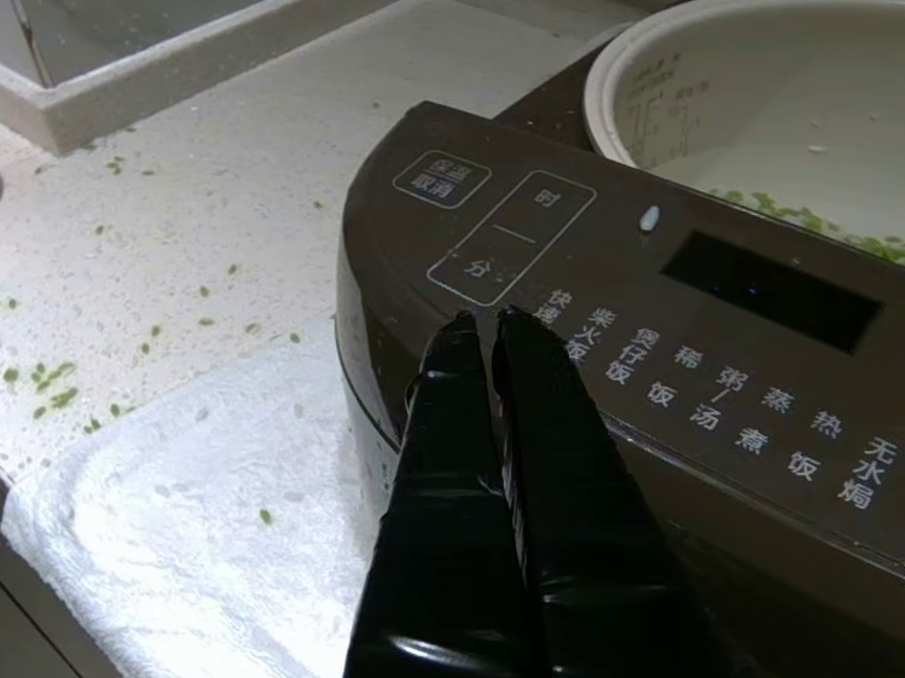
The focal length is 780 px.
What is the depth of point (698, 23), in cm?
33.0
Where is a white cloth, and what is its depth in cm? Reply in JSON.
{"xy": [210, 595], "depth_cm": 32.9}
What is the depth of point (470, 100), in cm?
62.9
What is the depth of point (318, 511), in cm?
35.7
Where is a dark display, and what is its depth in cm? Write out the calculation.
Pixel: (715, 266)
Edge pixels: (677, 251), (866, 329)
Span in the image = √((866 − 677)² + (329 − 251)²) = 204 px
Actual span ≈ 4.2 cm
Depth = focal length × actual span / span in the image = 780 × 4.2 / 204 = 16.1 cm
